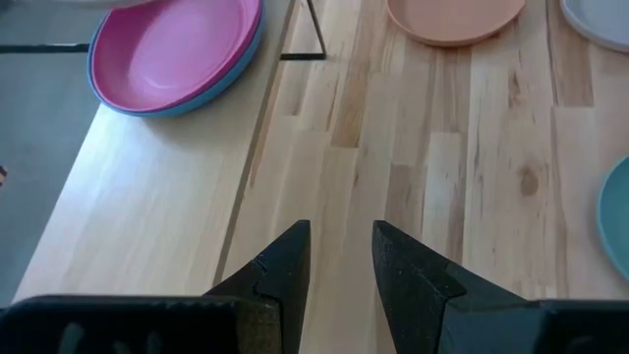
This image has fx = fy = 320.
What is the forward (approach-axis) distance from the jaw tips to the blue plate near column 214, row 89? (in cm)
19.8
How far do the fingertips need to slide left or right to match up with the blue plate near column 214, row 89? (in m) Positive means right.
-0.102
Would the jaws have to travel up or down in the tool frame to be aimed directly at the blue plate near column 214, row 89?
up
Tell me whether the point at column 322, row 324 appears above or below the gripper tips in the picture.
below
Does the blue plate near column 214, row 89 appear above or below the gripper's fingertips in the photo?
above
